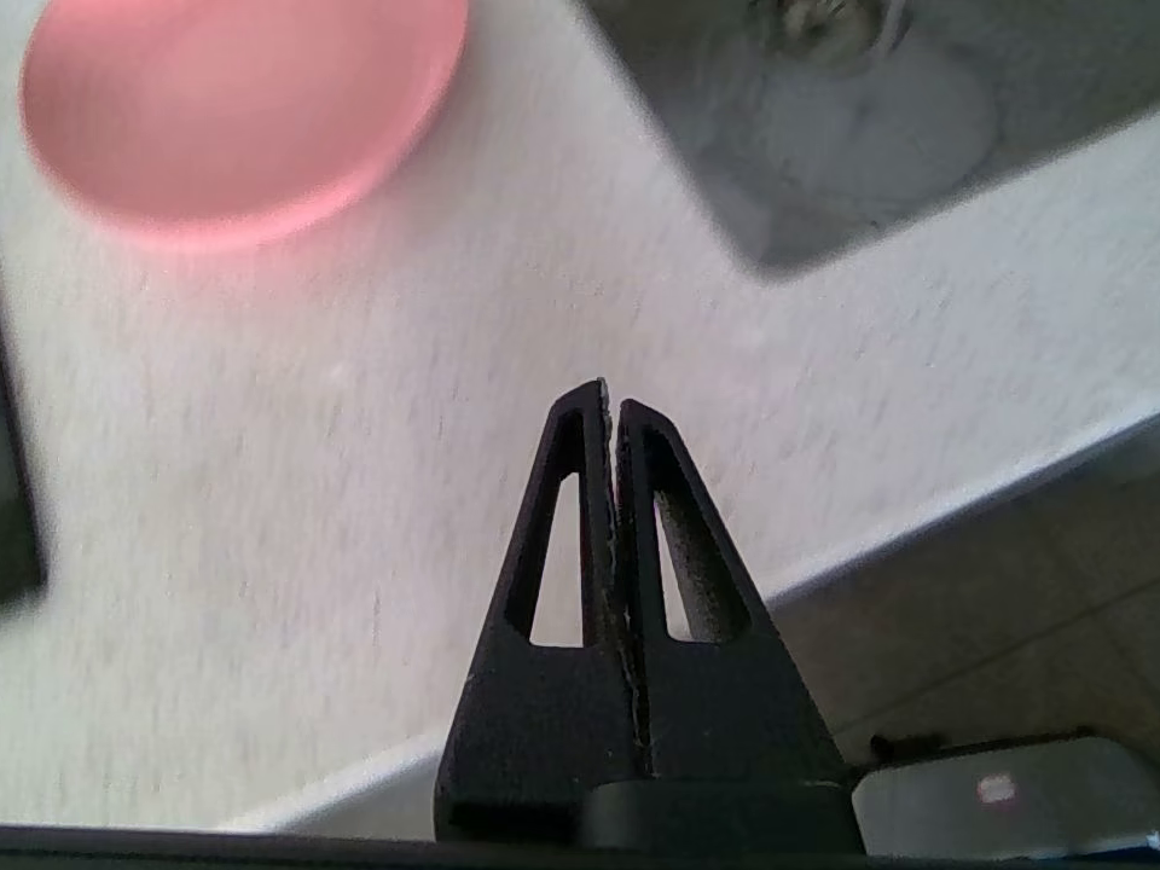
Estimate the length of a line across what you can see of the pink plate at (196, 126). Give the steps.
Physical span: about 17.1 cm
Edge pixels: (23, 126), (428, 126)
Apparent span = 428 - 23 = 405 px
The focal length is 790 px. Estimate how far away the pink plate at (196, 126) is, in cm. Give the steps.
Distance from the camera = focal length * physical span / apparent span = 790 * 17.1 / 405 = 33.4 cm
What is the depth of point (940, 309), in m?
0.286
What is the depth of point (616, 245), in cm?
31.0
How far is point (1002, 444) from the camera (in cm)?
26.8
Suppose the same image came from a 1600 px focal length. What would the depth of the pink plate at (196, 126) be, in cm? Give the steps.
Distance from the camera = focal length * physical span / apparent span = 1600 * 17.1 / 405 = 67.6 cm
